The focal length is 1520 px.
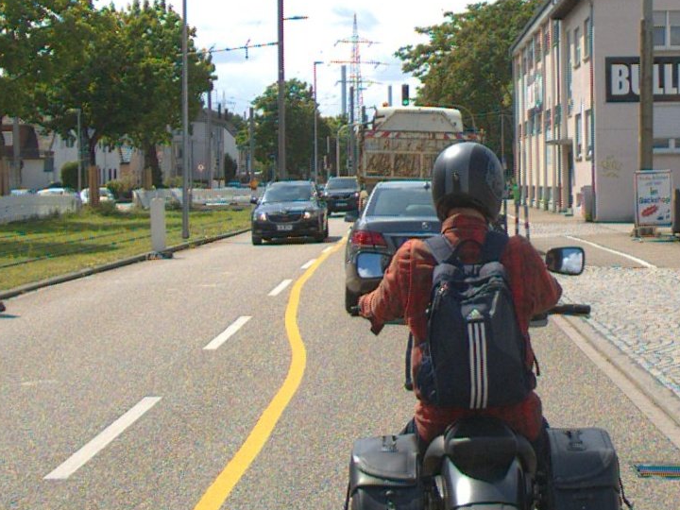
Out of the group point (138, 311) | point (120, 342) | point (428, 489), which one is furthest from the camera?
point (138, 311)

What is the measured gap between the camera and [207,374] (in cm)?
1229

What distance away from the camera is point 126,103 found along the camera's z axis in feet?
244

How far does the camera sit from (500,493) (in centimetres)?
463

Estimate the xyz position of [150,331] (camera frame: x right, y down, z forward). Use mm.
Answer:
(-1920, 743, 15772)

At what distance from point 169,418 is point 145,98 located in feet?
216

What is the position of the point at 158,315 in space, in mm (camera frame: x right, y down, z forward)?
(-2051, 654, 17609)

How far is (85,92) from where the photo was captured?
73.7 metres

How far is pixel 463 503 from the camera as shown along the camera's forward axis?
463cm

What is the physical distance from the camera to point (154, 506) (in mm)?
7404

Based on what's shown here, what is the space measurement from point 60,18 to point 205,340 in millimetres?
45364

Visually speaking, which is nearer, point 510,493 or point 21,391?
point 510,493

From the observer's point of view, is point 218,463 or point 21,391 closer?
point 218,463

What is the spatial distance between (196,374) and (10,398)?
1560mm

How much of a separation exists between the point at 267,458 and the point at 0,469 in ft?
4.70

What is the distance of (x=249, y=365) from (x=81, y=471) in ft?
15.5

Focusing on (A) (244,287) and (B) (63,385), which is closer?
(B) (63,385)

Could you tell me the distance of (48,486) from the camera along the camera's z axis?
26.0 ft

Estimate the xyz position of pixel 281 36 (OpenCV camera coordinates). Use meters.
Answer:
(-2.67, -9.55, 70.03)

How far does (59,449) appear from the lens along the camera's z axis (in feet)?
29.4

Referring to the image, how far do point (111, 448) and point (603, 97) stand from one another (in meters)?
41.7

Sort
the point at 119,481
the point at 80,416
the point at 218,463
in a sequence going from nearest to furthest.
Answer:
the point at 119,481
the point at 218,463
the point at 80,416

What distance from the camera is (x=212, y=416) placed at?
10150 millimetres
